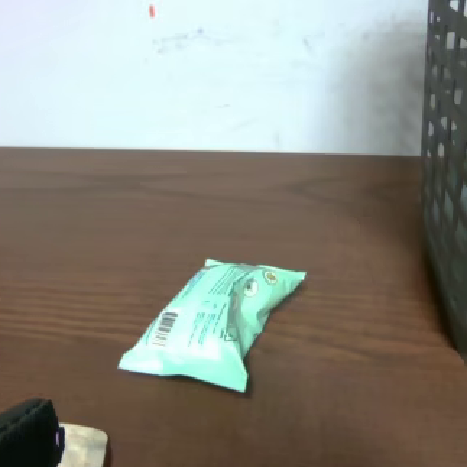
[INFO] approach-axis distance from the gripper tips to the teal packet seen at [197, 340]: 17.0 centimeters.
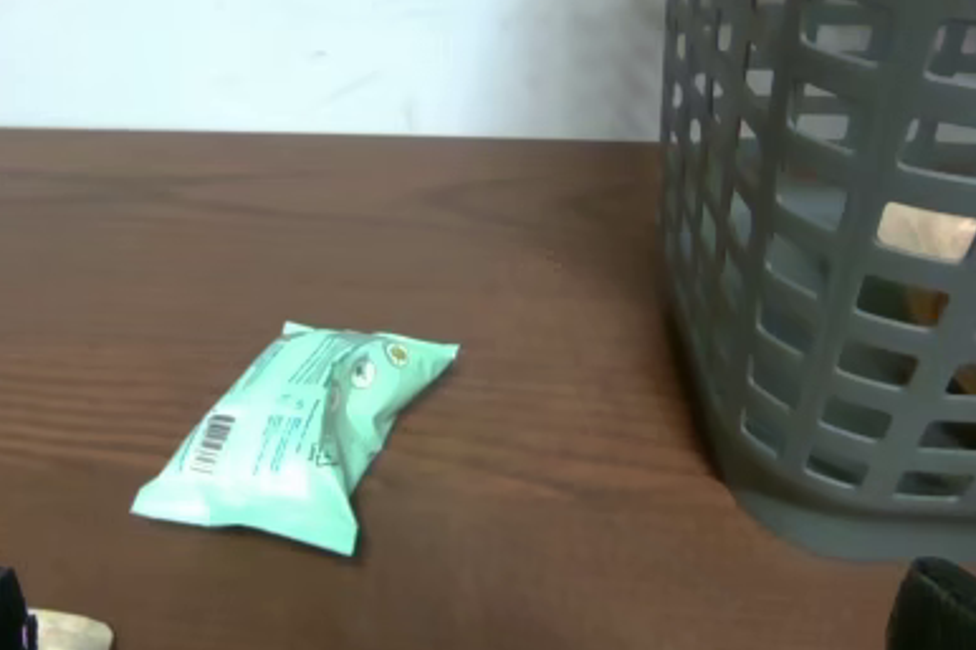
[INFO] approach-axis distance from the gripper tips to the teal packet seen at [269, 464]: 17.0 centimeters.
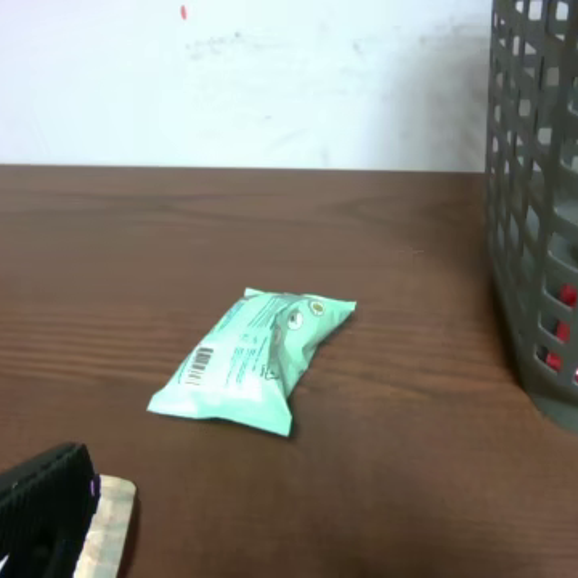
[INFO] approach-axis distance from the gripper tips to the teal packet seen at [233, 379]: 16.9 centimeters.
